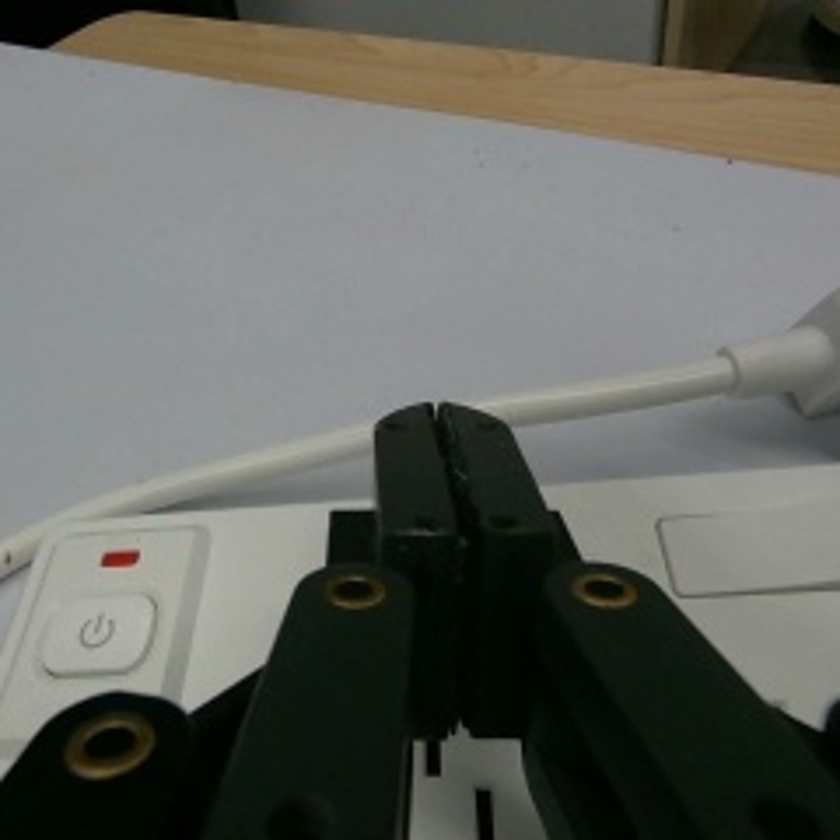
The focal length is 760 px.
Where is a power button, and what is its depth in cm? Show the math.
Location: (99, 631)
Edge pixels: (97, 598), (102, 672)
Span in the image = √((102 - 97)² + (672 - 598)²) = 74 px
Real span ≈ 1.2 cm
Depth = focal length × real span / span in the image = 760 × 1.2 / 74 = 12.3 cm
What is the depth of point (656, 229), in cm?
20.5
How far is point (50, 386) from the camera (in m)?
0.20
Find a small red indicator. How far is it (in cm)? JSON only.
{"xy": [117, 558], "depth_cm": 12.8}
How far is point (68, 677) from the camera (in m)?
0.12
